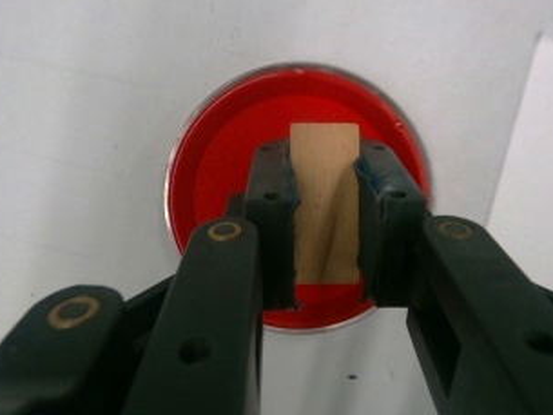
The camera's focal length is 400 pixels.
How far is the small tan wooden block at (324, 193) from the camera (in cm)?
10.1
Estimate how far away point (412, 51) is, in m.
0.123
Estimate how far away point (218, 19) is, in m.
0.126
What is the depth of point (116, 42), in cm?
12.8
